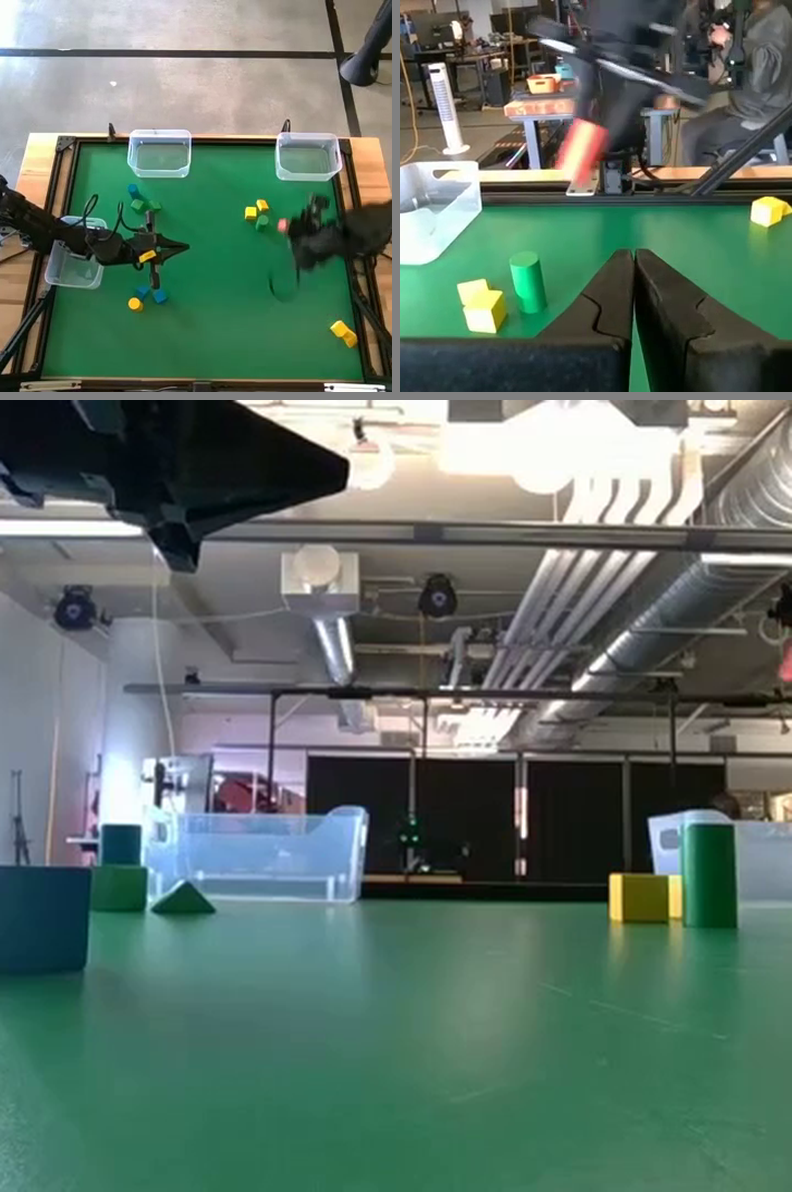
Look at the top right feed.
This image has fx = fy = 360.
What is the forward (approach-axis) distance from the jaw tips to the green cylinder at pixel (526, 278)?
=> 0.220 meters
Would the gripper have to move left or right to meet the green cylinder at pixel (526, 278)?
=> left
